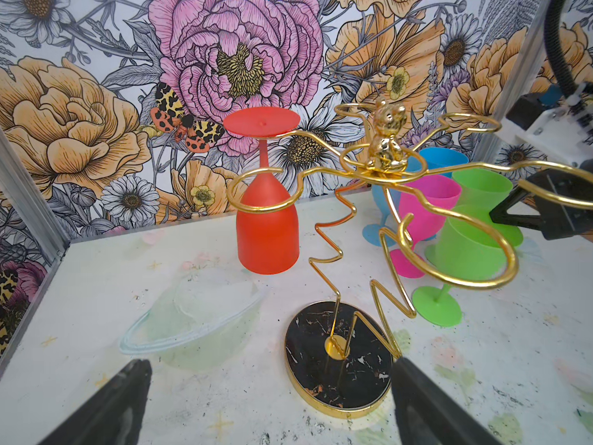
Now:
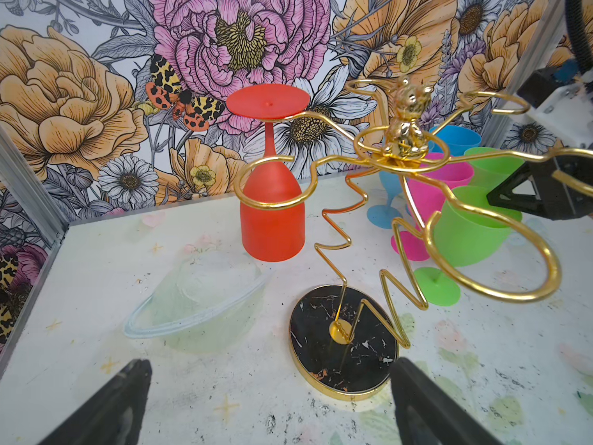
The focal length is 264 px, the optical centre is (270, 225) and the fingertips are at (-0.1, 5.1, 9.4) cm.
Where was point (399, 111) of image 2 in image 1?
[379, 129]
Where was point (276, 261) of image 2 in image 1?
[270, 274]
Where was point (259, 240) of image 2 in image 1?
[253, 253]
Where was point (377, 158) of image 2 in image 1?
[361, 171]
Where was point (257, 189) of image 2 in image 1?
[249, 199]
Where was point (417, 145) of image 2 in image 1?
[397, 159]
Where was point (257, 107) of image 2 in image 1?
[251, 126]
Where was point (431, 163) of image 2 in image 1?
[410, 175]
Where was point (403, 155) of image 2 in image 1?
[385, 168]
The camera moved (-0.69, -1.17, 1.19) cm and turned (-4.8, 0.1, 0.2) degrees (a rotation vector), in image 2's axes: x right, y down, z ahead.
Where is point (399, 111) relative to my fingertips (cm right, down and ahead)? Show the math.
In image 1: (379, 129)
Lens distortion: small
With the camera's turn undone = (379, 129) rotated by (4.8, -0.1, -0.2) degrees = (382, 103)
Shift in x = 382 − 399 = -17 px
Pixels from centre = 382 − 270 = 112 px
Depth = (focal length × move right − pixels from centre × move ahead) / shift = (264 × (-0.69) − 112 × 1.19) / (-17) = (-182.16 − 133.28) / (-17) = -315.44 / (-17) = 18.6 cm
Right of the camera ≈ 9.1 cm
Down from the camera ≈ -7.5 cm
Offset = (right, down, depth) − fingertips = (9.1, -7.5, 18.6) − (-0.1, 5.1, 9.4) = (9.2, -12.6, 9.2) cm
Between the fingers? no
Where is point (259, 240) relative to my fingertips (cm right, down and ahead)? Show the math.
In image 1: (253, 253)
Lens distortion: small
With the camera's turn undone = (253, 253) rotated by (4.8, -0.1, -0.2) degrees = (253, 231)
Shift in y = 231 − 240 = -9 px, too small to triangulate
Estimated depth ≈ 31.0 cm
Right of the camera ≈ -1.3 cm
Down from the camera ≈ 1.6 cm
Offset = (right, down, depth) − fingertips = (-1.3, 1.6, 31.0) − (-0.1, 5.1, 9.4) = (-1.2, -3.5, 21.6) cm
Between the fingers? no
